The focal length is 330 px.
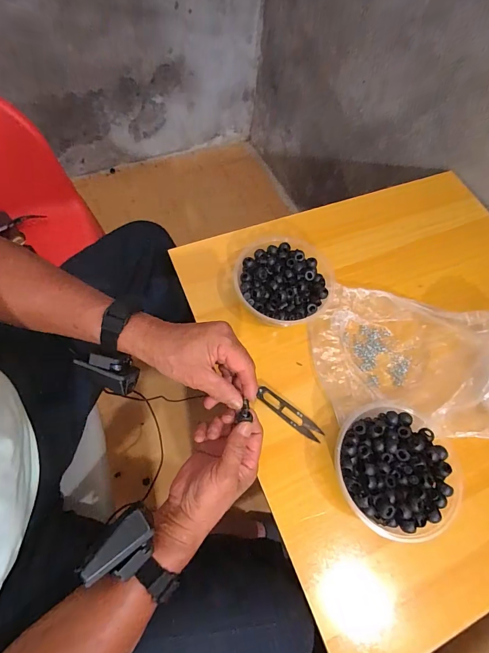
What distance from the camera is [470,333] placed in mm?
483

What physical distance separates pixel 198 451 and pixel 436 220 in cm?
57.9

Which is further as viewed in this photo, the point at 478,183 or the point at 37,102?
the point at 37,102

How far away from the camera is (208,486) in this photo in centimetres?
33.7

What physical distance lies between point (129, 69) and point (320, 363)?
3.626 ft

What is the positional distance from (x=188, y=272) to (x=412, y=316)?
1.181ft

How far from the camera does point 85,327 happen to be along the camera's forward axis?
35.5 centimetres

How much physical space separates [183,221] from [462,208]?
35.70 inches

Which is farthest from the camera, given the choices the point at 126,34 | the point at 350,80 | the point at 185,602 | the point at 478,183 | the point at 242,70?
the point at 242,70

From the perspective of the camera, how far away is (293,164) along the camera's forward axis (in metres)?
1.20

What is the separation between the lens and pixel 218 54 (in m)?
1.10

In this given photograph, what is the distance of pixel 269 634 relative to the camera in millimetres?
322

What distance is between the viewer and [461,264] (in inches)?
22.62

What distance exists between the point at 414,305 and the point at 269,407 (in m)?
0.28

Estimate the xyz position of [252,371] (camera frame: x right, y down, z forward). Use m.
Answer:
(0.009, 0.050, 0.362)

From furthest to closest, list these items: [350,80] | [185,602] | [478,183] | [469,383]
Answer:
[350,80]
[478,183]
[469,383]
[185,602]

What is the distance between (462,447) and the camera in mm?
454

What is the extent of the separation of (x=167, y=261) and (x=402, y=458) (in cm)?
50.7

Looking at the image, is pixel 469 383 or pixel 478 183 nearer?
pixel 469 383

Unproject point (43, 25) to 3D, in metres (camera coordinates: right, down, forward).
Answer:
(-0.530, -0.793, 0.871)

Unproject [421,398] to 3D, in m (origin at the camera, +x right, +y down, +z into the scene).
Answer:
(0.248, 0.101, 0.461)

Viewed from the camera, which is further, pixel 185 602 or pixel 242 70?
pixel 242 70

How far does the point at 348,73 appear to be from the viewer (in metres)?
0.83
